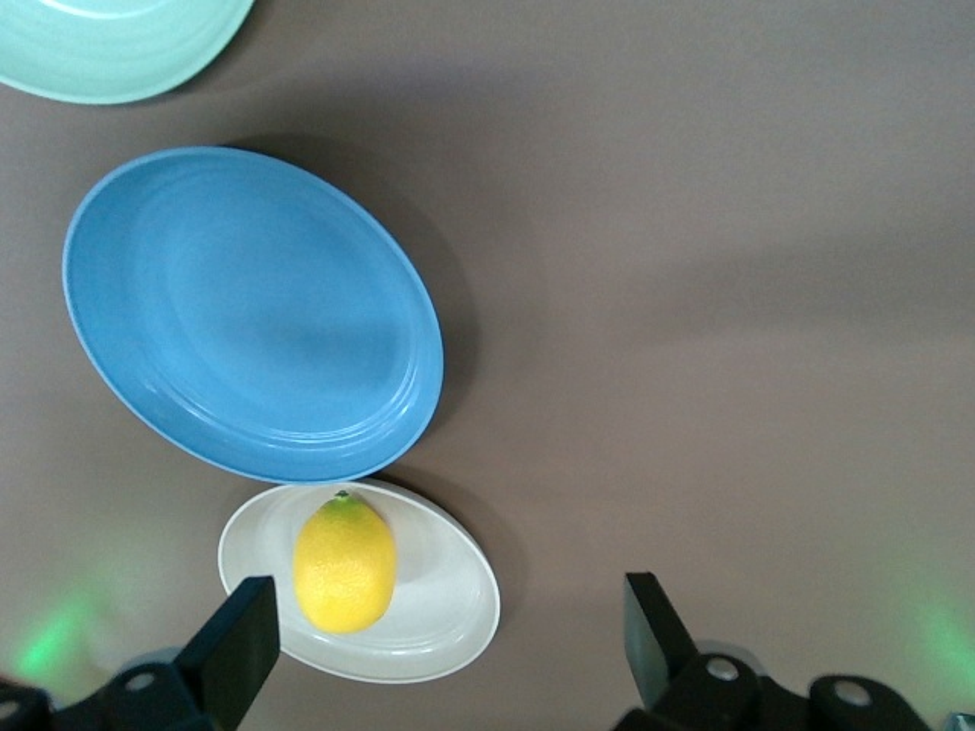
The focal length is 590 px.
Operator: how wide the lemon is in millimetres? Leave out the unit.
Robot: 62
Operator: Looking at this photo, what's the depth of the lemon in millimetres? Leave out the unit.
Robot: 353
